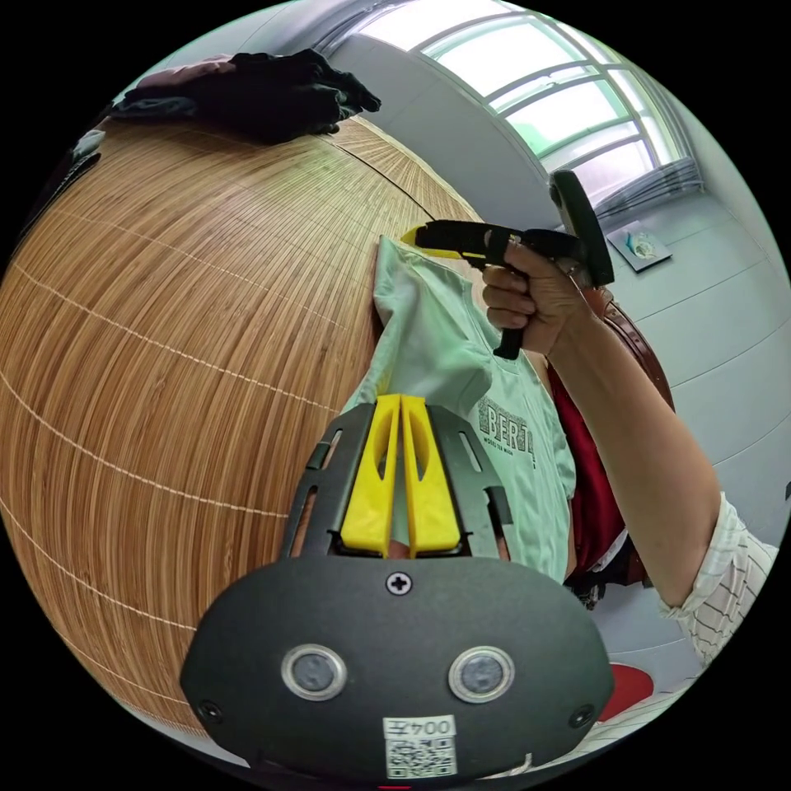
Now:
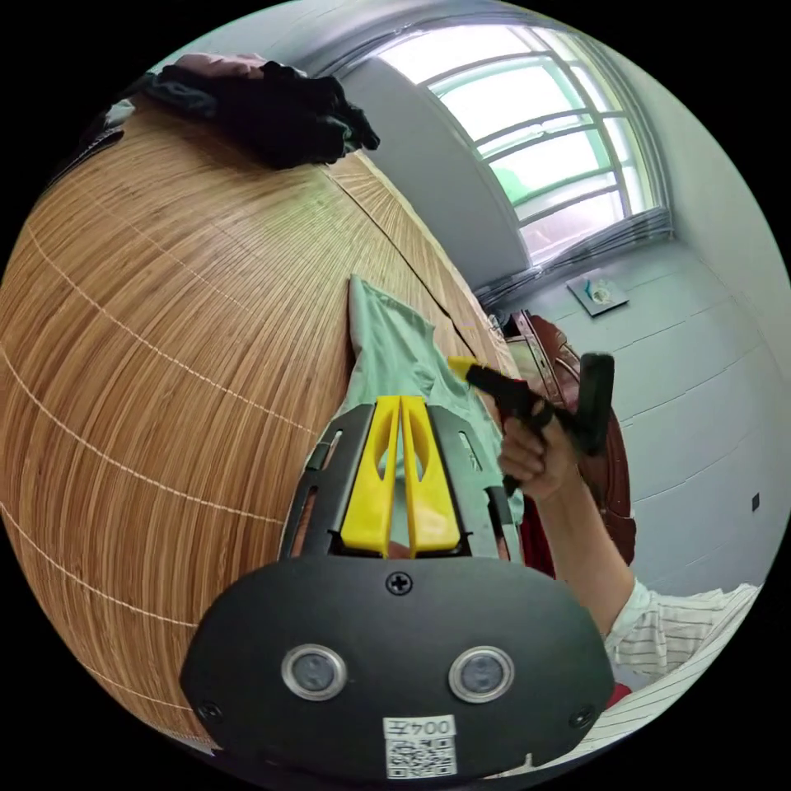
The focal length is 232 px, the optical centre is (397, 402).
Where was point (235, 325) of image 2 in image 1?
[233, 297]
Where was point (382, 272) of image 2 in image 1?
[406, 229]
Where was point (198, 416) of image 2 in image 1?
[194, 402]
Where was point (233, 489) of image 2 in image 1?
[236, 480]
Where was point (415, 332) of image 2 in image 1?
[450, 290]
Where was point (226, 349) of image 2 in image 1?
[223, 325]
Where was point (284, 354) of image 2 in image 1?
[293, 322]
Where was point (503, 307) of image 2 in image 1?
hidden
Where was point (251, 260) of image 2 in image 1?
[250, 231]
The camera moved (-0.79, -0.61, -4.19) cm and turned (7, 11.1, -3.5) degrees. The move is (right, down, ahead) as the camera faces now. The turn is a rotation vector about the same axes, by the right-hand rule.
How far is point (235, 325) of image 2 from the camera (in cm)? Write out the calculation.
Match in image 1: (233, 297)
Lens distortion: too large to triangulate
Depth: about 17.0 cm
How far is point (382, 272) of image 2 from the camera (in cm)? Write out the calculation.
Match in image 1: (406, 229)
Lens distortion: too large to triangulate
Depth: about 43.1 cm
